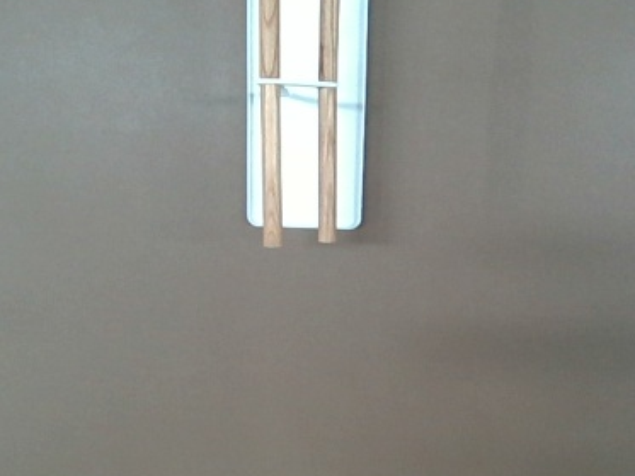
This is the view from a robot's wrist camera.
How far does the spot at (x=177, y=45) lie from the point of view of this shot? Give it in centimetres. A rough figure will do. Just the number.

61

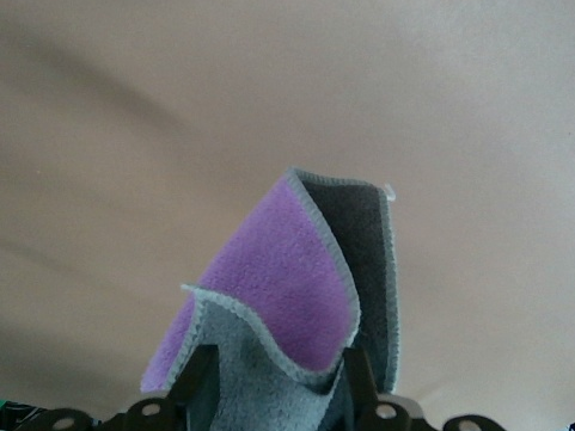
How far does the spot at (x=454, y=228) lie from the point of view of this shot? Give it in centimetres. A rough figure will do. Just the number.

61

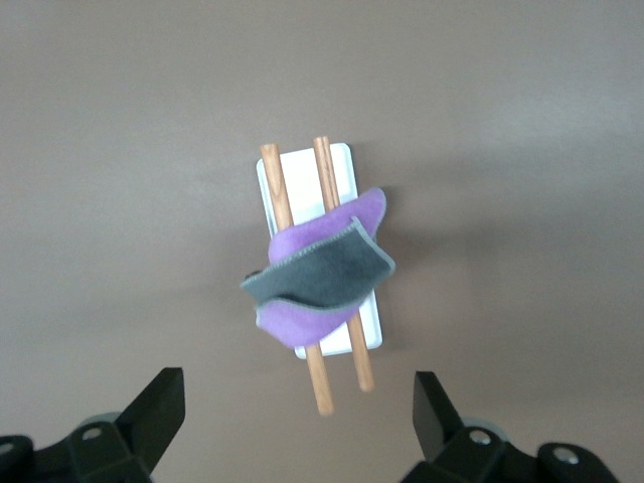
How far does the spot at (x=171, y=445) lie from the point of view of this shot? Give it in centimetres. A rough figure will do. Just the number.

51

